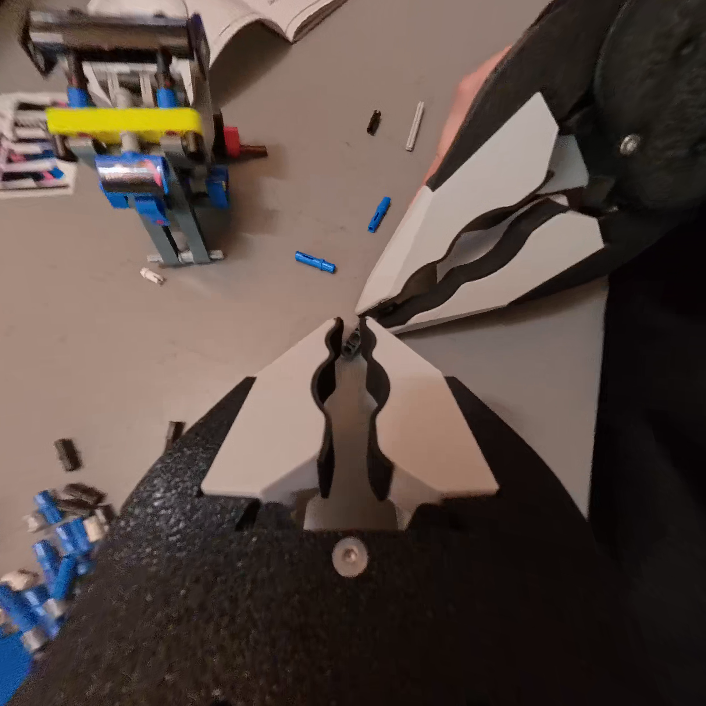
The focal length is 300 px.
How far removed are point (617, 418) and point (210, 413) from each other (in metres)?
0.187

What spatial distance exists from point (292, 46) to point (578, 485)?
0.332 metres

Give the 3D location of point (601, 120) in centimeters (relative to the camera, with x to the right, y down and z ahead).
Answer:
(8.1, -7.6, 9.6)

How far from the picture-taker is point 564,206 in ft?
0.371

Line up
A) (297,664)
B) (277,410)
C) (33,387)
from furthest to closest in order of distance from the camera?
(33,387) → (277,410) → (297,664)

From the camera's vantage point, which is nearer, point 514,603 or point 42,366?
point 514,603

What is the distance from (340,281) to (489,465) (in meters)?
0.127

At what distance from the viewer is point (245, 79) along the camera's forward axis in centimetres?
20.6

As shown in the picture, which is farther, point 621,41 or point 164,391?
point 164,391

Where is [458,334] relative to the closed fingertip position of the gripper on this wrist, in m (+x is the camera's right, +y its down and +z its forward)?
(0.058, 0.004, 0.011)

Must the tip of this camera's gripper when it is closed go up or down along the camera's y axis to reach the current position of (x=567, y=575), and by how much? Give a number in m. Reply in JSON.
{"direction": "down", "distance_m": 0.053}

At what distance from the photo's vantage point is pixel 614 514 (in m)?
0.139

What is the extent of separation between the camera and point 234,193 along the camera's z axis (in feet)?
0.601

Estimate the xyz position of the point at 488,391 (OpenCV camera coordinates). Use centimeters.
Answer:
(7.1, 2.0, 15.6)

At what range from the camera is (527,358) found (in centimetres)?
16.0

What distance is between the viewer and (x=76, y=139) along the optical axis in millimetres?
114

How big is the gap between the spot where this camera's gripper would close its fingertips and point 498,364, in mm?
81

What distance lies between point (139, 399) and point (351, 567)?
147 mm

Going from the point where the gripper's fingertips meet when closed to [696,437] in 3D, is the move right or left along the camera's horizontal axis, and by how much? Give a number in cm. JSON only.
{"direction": "right", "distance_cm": 14.1}

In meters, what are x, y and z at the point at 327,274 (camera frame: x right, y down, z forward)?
(-0.015, -0.045, 0.171)

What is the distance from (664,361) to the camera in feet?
0.457

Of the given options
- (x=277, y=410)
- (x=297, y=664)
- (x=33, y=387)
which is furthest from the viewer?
(x=33, y=387)

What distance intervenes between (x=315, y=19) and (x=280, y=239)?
0.186 m

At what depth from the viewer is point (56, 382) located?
0.501 feet

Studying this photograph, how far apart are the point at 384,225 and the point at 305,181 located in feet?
0.191

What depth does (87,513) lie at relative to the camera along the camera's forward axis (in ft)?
0.440

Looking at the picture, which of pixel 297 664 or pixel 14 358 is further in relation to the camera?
pixel 14 358
